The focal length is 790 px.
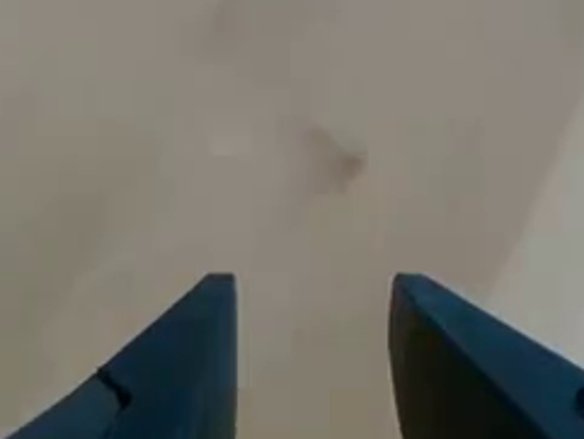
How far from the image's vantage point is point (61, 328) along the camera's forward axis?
0.167 meters

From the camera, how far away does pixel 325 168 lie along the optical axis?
19.0cm

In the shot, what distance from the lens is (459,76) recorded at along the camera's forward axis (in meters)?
0.204

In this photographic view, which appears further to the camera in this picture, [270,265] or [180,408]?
[270,265]

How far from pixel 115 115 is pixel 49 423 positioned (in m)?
0.113

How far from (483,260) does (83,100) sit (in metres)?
0.110

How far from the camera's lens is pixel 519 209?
0.698ft

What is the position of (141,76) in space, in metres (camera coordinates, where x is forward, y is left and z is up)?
(0.171, 0.034, 0.032)

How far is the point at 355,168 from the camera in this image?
0.634 ft

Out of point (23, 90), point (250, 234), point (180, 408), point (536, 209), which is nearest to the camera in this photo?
point (180, 408)

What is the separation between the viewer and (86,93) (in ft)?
0.547

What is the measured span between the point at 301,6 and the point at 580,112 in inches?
3.35

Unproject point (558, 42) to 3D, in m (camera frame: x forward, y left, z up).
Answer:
(0.215, -0.071, 0.048)

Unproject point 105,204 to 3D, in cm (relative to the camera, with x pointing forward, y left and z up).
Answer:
(17.0, 4.1, 0.3)

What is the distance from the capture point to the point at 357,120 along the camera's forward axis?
19.3 centimetres

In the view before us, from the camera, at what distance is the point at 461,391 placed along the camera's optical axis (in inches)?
3.12

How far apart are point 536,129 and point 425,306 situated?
13.4cm

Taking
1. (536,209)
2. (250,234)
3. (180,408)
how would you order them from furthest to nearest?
(536,209) > (250,234) > (180,408)

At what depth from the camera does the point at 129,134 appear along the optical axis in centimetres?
17.1

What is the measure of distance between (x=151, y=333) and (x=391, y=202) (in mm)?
120

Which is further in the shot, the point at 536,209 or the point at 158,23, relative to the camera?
the point at 536,209

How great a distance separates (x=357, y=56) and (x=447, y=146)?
0.109 ft

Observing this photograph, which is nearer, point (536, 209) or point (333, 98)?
point (333, 98)
